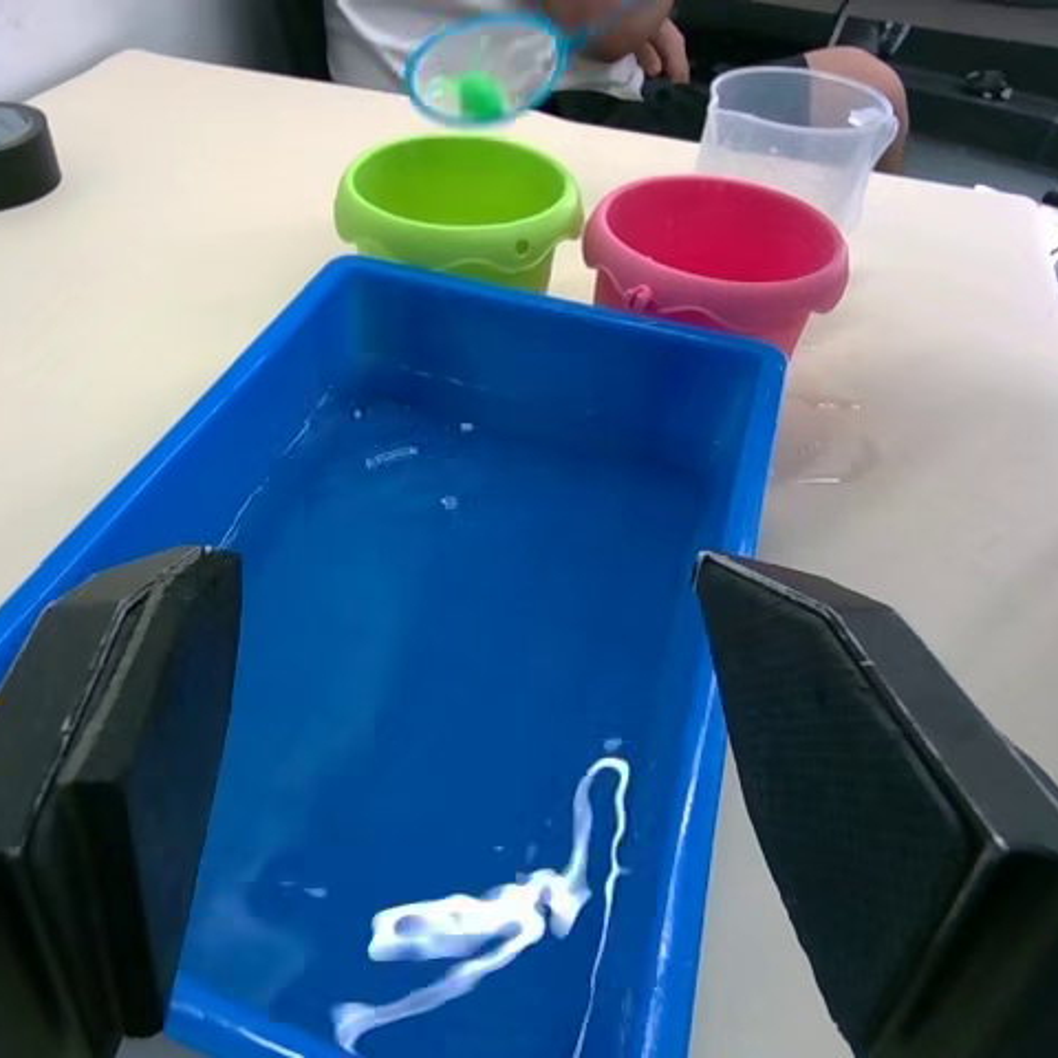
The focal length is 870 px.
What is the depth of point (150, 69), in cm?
82.0
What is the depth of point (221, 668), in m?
0.087
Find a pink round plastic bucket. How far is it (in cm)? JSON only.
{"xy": [713, 252], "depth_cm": 43.6}
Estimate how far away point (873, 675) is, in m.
0.066
